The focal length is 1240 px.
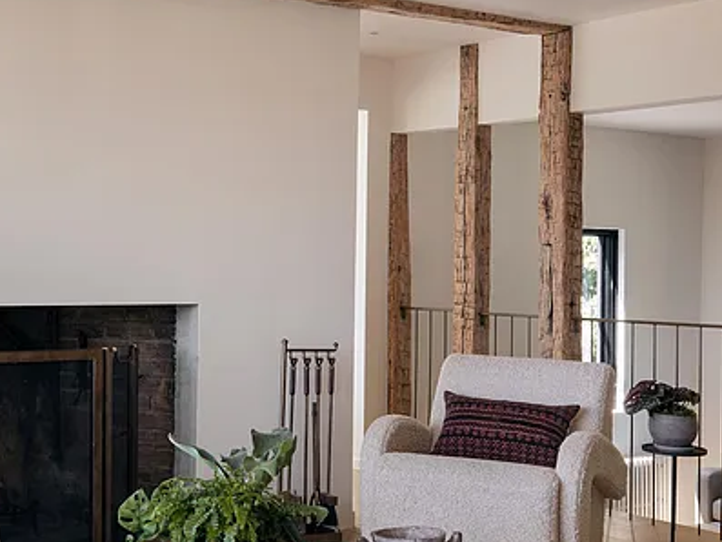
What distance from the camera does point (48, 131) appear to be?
4.88 meters

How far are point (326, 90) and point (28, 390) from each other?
2032 mm

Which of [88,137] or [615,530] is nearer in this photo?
[88,137]

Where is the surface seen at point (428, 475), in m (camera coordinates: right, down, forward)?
(0.24, 0.74, 4.53)

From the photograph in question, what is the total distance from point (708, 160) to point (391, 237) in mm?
4356

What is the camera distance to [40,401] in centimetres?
474

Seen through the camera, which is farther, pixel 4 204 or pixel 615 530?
pixel 615 530

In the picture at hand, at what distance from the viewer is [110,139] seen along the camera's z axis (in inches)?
199

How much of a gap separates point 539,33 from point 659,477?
4.53 meters

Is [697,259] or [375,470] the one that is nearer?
[375,470]

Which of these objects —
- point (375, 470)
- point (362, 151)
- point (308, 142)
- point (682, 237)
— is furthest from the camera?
point (682, 237)

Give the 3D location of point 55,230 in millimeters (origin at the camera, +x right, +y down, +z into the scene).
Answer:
(-1227, -165, 4900)

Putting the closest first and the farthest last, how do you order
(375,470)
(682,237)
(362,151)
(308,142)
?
(375,470) < (308,142) < (362,151) < (682,237)

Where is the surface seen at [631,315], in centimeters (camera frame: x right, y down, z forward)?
(219, 37, 1034)

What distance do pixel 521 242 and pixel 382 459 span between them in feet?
15.4

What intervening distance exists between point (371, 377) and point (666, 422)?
3029 millimetres

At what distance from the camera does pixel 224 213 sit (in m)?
5.42

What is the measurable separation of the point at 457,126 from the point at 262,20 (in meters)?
2.07

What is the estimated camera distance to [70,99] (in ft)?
16.2

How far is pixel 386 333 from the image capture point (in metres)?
7.72

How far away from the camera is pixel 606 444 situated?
4586 mm

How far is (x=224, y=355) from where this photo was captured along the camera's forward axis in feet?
17.8

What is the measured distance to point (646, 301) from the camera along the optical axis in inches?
412
